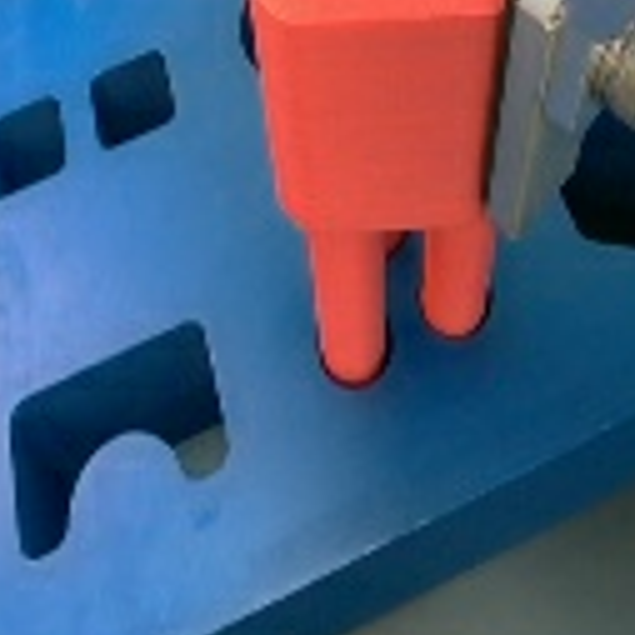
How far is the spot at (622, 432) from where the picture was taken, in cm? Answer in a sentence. Measured from the camera, the spot at (622, 432) is 17.9 cm away.
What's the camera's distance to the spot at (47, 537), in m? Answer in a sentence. The spot at (47, 537) is at a depth of 0.200 m.
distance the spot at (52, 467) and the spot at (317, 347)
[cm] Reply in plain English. Straight-line distance, the spot at (52, 467) to the spot at (317, 347): 7.7 cm.
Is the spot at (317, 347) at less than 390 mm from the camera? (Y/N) Y
